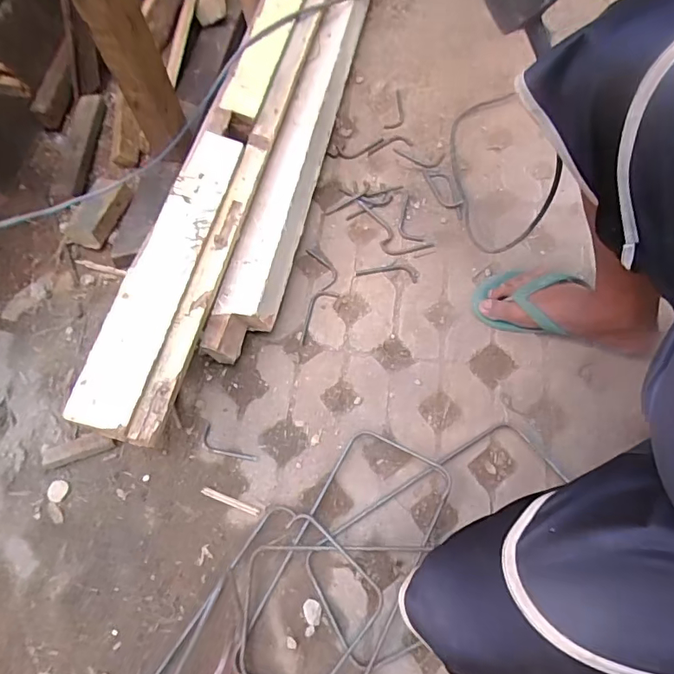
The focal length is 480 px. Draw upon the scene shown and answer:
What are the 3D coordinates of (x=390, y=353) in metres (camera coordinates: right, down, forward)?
(0.084, 0.025, 0.758)

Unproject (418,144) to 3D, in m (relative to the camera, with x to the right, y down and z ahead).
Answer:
(0.153, -0.364, 0.908)

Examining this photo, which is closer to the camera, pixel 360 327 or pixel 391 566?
pixel 391 566

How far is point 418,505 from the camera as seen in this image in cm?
67.1

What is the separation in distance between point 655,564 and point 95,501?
2.207 ft

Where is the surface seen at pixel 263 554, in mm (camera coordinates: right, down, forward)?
(-98, 292, 644)

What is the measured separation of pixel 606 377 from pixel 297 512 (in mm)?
491

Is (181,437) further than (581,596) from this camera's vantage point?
Yes

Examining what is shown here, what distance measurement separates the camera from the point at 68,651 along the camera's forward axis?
617 mm

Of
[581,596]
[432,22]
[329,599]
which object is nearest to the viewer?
[581,596]

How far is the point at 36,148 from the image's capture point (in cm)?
93.6

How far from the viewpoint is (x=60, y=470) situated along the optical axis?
70.1 cm

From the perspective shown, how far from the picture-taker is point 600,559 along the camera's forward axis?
15.23 inches

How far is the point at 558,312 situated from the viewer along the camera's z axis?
0.720 metres

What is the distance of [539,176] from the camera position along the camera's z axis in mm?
861

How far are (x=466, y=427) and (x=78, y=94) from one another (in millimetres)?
979

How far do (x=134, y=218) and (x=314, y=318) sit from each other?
1.181 ft

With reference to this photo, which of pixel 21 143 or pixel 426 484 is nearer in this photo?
pixel 426 484

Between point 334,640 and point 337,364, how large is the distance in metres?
0.373

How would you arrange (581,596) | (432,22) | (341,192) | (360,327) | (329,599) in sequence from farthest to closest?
(432,22) → (341,192) → (360,327) → (329,599) → (581,596)

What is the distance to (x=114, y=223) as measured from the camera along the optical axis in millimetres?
861

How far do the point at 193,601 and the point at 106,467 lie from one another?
228 mm

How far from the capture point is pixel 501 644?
0.385 m
